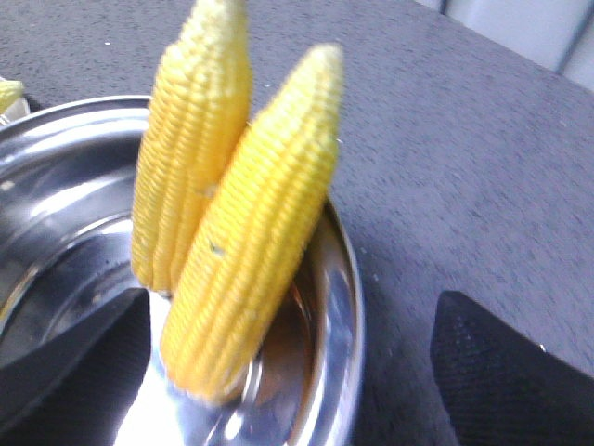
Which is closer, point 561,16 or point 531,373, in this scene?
point 531,373

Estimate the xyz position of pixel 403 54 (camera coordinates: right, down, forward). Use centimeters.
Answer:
(10.7, -15.8, 47.3)

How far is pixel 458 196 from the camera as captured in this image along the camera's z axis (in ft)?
1.258

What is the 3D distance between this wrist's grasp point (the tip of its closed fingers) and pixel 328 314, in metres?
0.082

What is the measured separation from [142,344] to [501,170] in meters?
0.362

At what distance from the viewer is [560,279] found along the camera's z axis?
34.6cm

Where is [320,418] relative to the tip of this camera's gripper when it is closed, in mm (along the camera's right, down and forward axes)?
(9, 51, 58)

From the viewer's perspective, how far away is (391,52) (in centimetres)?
47.5

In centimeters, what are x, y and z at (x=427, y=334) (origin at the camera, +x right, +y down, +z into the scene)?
(9.0, 8.8, 32.3)

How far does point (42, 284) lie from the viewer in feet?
0.895

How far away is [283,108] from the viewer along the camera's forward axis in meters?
0.177

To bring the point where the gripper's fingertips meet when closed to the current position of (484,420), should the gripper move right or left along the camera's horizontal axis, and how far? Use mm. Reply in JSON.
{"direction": "right", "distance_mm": 38}

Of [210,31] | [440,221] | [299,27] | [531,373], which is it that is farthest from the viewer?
[299,27]

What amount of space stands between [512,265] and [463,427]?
0.910ft

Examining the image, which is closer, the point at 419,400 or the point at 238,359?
the point at 238,359

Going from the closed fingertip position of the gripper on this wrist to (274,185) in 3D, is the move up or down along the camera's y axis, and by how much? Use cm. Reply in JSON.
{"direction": "up", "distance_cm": 3.9}

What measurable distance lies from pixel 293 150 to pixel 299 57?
325mm

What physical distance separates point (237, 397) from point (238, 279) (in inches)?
3.84

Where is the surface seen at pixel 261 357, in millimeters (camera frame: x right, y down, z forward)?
(-20, 82, 254)

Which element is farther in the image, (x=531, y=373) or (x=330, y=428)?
(x=330, y=428)

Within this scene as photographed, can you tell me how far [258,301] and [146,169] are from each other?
0.262ft

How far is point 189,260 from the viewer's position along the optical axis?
0.214 metres

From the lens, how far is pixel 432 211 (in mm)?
376

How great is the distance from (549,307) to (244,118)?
270 mm

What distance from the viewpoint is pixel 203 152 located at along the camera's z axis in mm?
193

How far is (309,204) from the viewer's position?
0.181 metres

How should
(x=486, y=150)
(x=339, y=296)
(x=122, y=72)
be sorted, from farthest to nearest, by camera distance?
1. (x=122, y=72)
2. (x=486, y=150)
3. (x=339, y=296)
